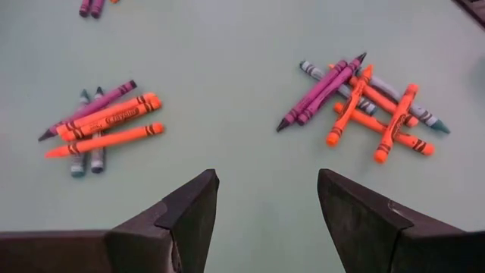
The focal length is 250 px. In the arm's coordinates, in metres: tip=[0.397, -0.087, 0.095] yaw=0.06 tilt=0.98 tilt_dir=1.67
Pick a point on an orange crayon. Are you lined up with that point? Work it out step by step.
Orange crayon: pixel (110, 139)
Going straight down, the gripper lands at: (265, 234)
Offset right in the picture ~ -0.128 m
Offset up in the picture ~ 0.073 m
Picture right, in the arm's axes = (cos(yaw), sin(yaw)) = (cos(0.06), sin(0.06)) = (0.998, 0.060)
Picture up, in the arm's axes = (-sin(yaw), cos(yaw)) = (-0.060, 0.998)
Move = offset right * picture right + offset up * picture up = -0.128 * (0.998, 0.060) + 0.073 * (-0.060, 0.998) = (-0.132, 0.065) m
New position = tip + move = (0.397, -0.087) + (-0.132, 0.065) = (0.265, -0.022) m
Length of the move = sqrt((-0.132)**2 + 0.065**2) = 0.147 m
Lined up (within 0.02 m)? 0.147 >= 0.02, so no
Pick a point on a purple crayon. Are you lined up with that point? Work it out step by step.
Purple crayon: pixel (95, 106)
Going straight down, the gripper lands at: (265, 234)
Offset right in the picture ~ -0.150 m
Offset up in the picture ~ 0.105 m
Picture right, in the arm's axes = (cos(yaw), sin(yaw)) = (cos(0.06), sin(0.06)) = (0.998, 0.060)
Picture up, in the arm's axes = (-sin(yaw), cos(yaw)) = (-0.060, 0.998)
Move = offset right * picture right + offset up * picture up = -0.150 * (0.998, 0.060) + 0.105 * (-0.060, 0.998) = (-0.156, 0.096) m
New position = tip + move = (0.397, -0.087) + (-0.156, 0.096) = (0.241, 0.009) m
Length of the move = sqrt((-0.156)**2 + 0.096**2) = 0.183 m
Lined up (within 0.02 m)? 0.183 >= 0.02, so no
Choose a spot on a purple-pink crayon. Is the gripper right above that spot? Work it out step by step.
Purple-pink crayon: pixel (290, 117)
Going straight down, the gripper lands at: (265, 234)
Offset right in the picture ~ 0.027 m
Offset up in the picture ~ 0.097 m
Picture right, in the arm's axes = (cos(yaw), sin(yaw)) = (cos(0.06), sin(0.06)) = (0.998, 0.060)
Picture up, in the arm's axes = (-sin(yaw), cos(yaw)) = (-0.060, 0.998)
Move = offset right * picture right + offset up * picture up = 0.027 * (0.998, 0.060) + 0.097 * (-0.060, 0.998) = (0.021, 0.098) m
New position = tip + move = (0.397, -0.087) + (0.021, 0.098) = (0.418, 0.011) m
Length of the move = sqrt(0.021**2 + 0.098**2) = 0.100 m
Lined up (within 0.02 m)? 0.100 >= 0.02, so no
